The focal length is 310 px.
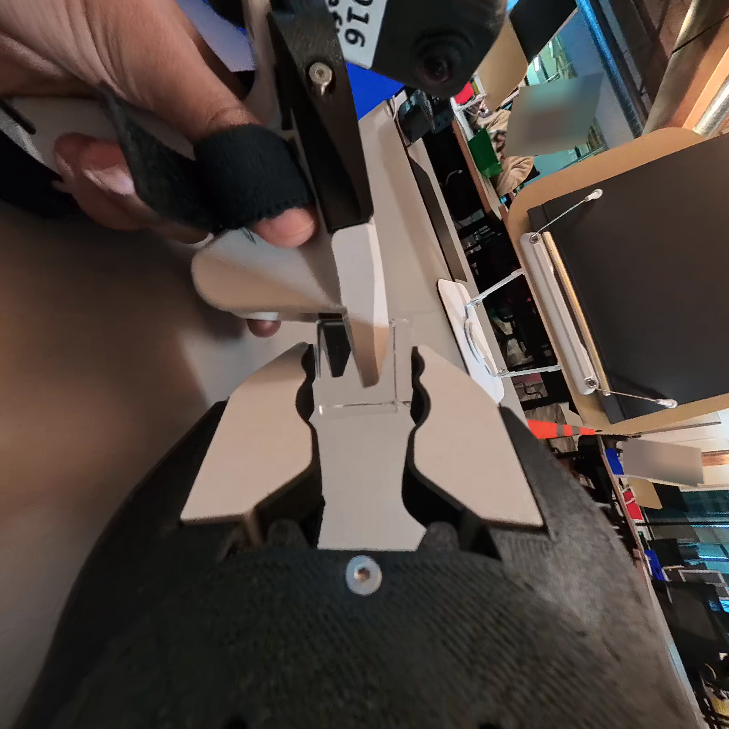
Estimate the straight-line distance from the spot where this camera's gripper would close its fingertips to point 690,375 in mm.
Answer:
434

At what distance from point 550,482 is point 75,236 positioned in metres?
0.19

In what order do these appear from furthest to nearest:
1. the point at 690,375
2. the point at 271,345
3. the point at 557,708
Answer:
the point at 690,375 > the point at 271,345 > the point at 557,708

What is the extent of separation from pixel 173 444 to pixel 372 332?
0.10 meters

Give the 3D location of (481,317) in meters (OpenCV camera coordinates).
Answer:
(0.243, -0.098, 0.636)

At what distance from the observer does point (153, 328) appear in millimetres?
139

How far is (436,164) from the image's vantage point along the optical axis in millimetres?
1806

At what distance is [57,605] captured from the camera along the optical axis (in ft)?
0.30

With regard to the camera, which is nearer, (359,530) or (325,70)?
(325,70)

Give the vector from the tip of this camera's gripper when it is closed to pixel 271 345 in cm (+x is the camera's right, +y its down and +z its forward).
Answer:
(-5.7, -0.5, 4.2)

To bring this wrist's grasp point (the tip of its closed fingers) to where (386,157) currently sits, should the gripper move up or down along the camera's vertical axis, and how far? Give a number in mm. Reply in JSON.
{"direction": "up", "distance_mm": 314}

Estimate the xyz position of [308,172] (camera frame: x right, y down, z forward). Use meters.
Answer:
(-0.017, -0.058, 0.092)

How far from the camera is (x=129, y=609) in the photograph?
0.161 feet

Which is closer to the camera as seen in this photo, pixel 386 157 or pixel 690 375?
pixel 690 375

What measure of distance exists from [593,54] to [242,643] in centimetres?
766.7

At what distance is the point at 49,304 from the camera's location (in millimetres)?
113

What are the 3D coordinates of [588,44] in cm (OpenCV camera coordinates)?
(349.0, -498.6, 476.1)

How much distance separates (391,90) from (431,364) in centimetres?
41.4

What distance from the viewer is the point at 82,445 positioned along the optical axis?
10.8 cm

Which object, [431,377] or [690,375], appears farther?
[690,375]

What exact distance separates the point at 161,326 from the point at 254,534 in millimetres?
117

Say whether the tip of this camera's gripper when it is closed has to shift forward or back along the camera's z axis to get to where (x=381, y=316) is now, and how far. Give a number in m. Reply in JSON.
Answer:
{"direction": "back", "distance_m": 0.039}

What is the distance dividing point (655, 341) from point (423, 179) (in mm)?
484

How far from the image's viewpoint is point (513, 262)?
1.76 meters

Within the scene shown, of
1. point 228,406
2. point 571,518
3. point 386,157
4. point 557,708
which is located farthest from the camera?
point 386,157

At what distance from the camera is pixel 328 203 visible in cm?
9.1

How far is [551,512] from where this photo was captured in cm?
6.5
